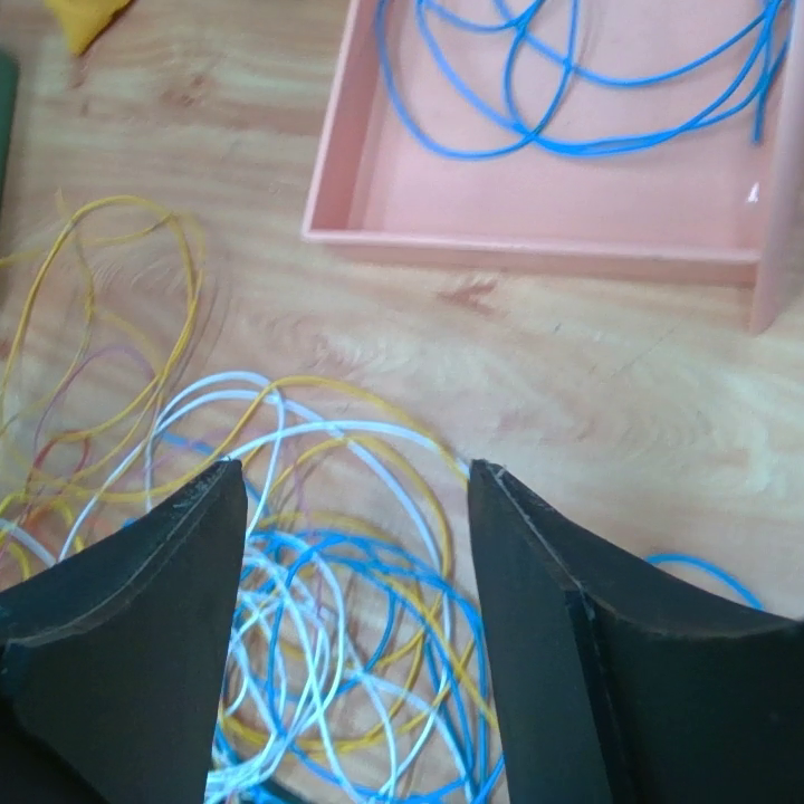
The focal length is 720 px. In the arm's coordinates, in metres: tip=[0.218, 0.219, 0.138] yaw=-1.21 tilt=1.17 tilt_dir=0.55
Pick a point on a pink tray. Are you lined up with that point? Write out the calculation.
Pink tray: at (671, 213)
Spot straight below the gripper: (500, 523)
Offset right in the image ~ 0.069 m
Offset up in the image ~ 0.104 m
Image right, in the arm's axes = (cos(yaw), sin(yaw)) = (cos(-1.21), sin(-1.21)) = (0.353, -0.936)
Image up, in the arm's axes = (-sin(yaw), cos(yaw)) = (0.936, 0.353)
Move = offset right * image right + offset up * image up = 0.069 * (0.353, -0.936) + 0.104 * (0.936, 0.353) = (0.122, -0.028) m
New position = tip + move = (0.218, 0.219) + (0.122, -0.028) = (0.340, 0.191) m
Distance to move = sqrt(0.122**2 + (-0.028)**2) = 0.125 m
Lined up (within 0.02 m)? 0.125 >= 0.02, so no
